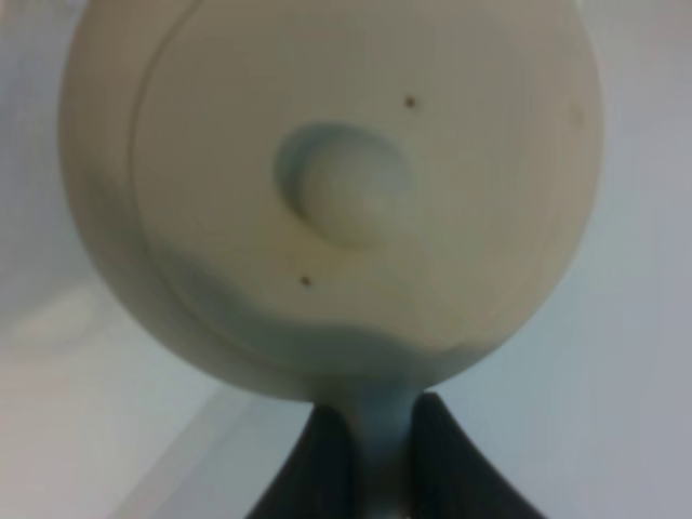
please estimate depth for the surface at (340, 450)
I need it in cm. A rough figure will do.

I'd say 10 centimeters.

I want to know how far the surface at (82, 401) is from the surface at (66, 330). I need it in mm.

About 51 millimeters, straight-line.

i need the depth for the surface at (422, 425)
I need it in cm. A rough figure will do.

Approximately 10 centimeters.

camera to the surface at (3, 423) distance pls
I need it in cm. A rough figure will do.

23 centimeters or so.

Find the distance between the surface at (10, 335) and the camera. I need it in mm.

Looks like 206 millimeters.

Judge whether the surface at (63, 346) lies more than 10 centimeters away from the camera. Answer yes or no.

Yes

